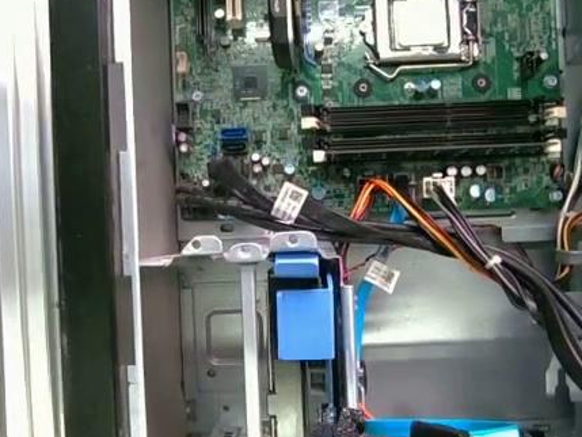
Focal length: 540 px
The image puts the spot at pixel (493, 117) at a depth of 33.0 centimetres.
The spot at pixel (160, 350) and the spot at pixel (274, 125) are 15.2 centimetres apart.
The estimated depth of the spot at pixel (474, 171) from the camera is 33.4 centimetres.
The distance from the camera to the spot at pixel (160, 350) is 29.9 centimetres.
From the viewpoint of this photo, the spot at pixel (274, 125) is 34.1 centimetres away.
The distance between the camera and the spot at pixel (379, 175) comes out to 31.2 centimetres.
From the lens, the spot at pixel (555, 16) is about 33.9 centimetres away.
